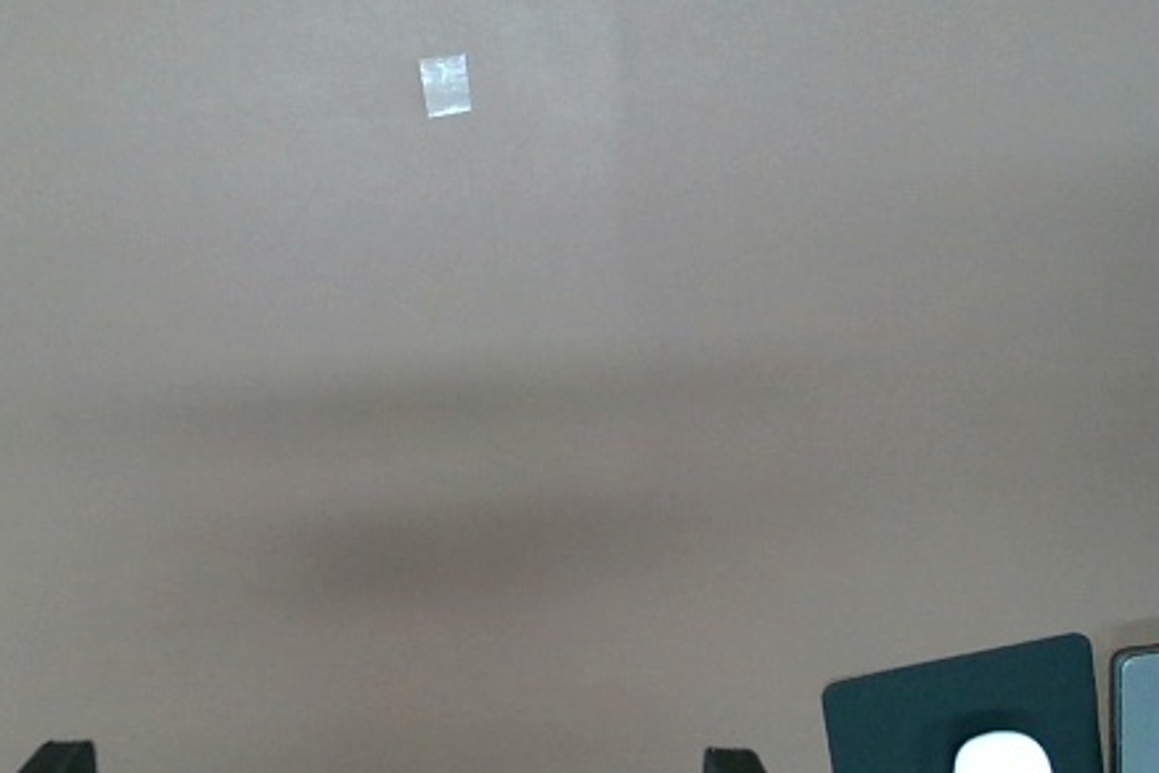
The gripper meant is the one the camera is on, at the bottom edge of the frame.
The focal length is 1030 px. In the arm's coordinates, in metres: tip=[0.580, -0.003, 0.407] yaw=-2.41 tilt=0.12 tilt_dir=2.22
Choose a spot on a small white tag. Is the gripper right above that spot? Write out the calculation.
Small white tag: at (443, 72)
Where the gripper would land: (455, 337)
Offset right in the picture ≈ -0.004 m
Offset up in the picture ≈ 0.142 m
Picture right, in the arm's axes = (cos(yaw), sin(yaw)) = (cos(-2.41), sin(-2.41)) = (-0.744, -0.668)
Picture up, in the arm's axes = (-sin(yaw), cos(yaw)) = (0.668, -0.744)
Move = offset right · picture right + offset up · picture up = -0.004 · (-0.744, -0.668) + 0.142 · (0.668, -0.744) = (0.098, -0.103) m
Target = tip + move = (0.580, -0.003) + (0.098, -0.103) = (0.678, -0.106) m
Length of the move = √(0.098² + (-0.103)²) = 0.142 m
Lined up (within 0.02 m)? 0.142 ≥ 0.02, so no
